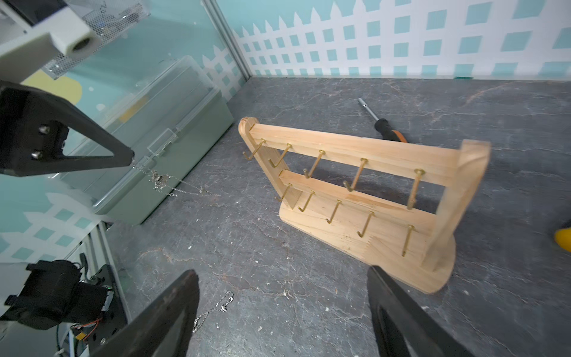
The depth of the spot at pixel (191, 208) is 50.2 centimetres.
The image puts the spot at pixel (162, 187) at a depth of 54.1 centimetres.
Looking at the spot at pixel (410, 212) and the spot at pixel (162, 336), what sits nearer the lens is the spot at pixel (162, 336).
